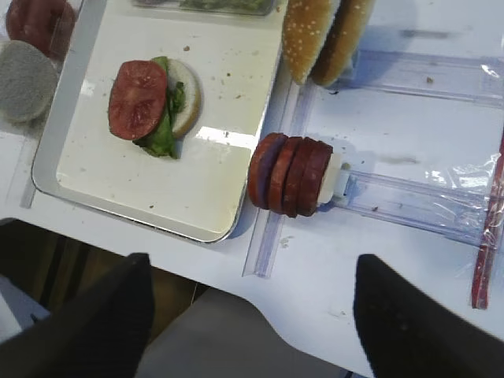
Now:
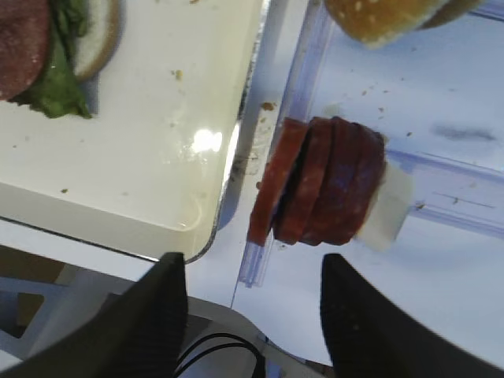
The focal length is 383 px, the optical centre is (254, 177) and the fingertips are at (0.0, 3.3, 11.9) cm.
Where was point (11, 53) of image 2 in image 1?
[143, 118]
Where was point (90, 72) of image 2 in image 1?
[180, 132]
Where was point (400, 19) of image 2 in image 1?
[306, 60]
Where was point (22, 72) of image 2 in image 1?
[146, 127]
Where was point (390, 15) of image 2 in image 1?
[302, 59]
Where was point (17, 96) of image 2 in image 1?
[140, 140]
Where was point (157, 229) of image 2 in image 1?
[202, 231]
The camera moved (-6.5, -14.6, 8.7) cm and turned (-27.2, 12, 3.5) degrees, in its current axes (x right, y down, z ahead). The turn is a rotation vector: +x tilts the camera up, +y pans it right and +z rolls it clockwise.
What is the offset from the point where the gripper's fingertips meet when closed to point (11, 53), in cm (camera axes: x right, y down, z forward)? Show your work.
Same point in image 1: (143, 118)
Lens distortion: small
Corrected for the turn = (143, 118) rotated by (27.2, -12, -3.5) degrees = (-3, -108)
Shift in y = -108 - 53 = -161 px
Pixels from centre = -108 - 177 = -285 px
Depth = (focal length * move down - pixels from centre * move ahead) / shift = (383 * (-14.6) - (-285) * 8.7) / (-161) = (-5591.8 - (-2479.5)) / (-161) = -3112.3 / (-161) = 19.3 cm
Right of the camera ~ -12.1 cm
Down from the camera ~ -6.1 cm
From the fingertips = (right, down, depth) - fingertips = (-12.1, -6.1, 19.3) - (0.0, 3.3, 11.9) = (-12.1, -9.4, 7.4) cm
Is that point where the fingertips would close? no
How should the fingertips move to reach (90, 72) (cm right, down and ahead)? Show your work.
Same point in image 1: (180, 132)
Lens distortion: small
Corrected for the turn = (180, 132) rotated by (27.2, -12, -3.5) degrees = (55, -84)
Shift in y = -84 - 72 = -156 px
Pixels from centre = -84 - 177 = -261 px
Depth = (focal length * move down - pixels from centre * move ahead) / shift = (383 * (-14.6) - (-261) * 8.7) / (-156) = (-5591.8 - (-2270.7)) / (-156) = -3321.1 / (-156) = 21.3 cm
Right of the camera ~ -9.0 cm
Down from the camera ~ -5.7 cm
From the fingertips = (right, down, depth) - fingertips = (-9.0, -5.7, 21.3) - (0.0, 3.3, 11.9) = (-9.0, -9.0, 9.4) cm
Is that point where the fingertips would close? no
